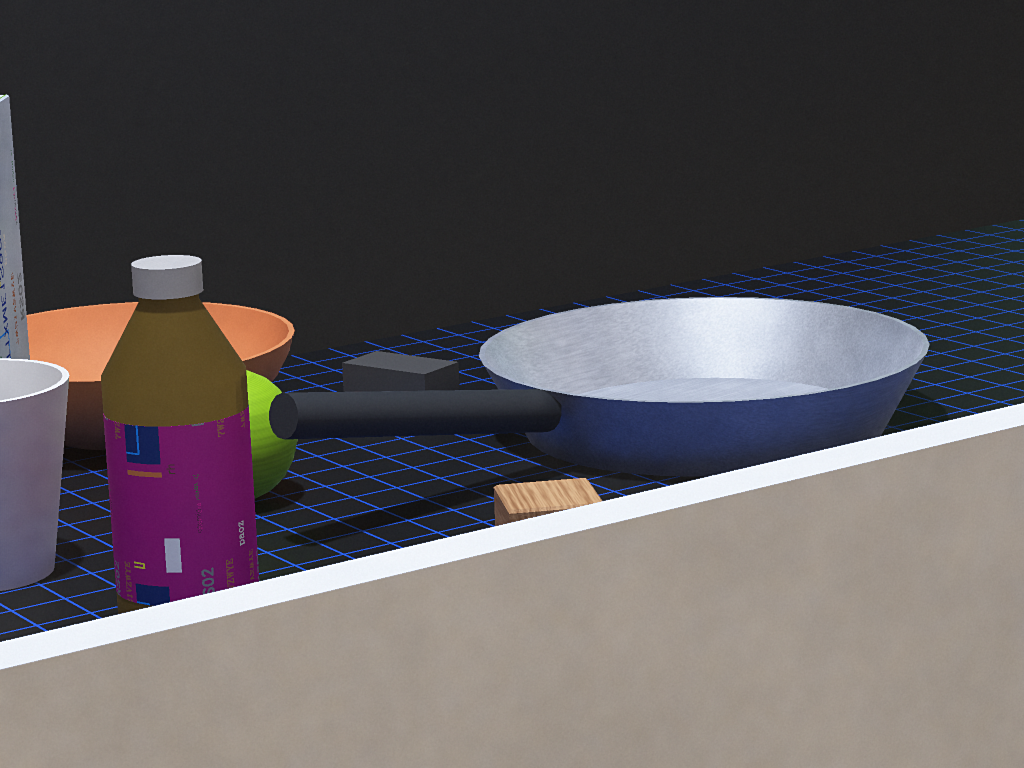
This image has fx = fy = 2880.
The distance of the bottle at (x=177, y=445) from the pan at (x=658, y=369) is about 0.48 metres.
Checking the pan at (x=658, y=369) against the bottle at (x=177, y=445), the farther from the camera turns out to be the pan.
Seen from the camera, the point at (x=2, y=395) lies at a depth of 1.36 metres.
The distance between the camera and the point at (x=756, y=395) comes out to 1.60 metres.
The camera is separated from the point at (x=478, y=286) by 2.08 metres.
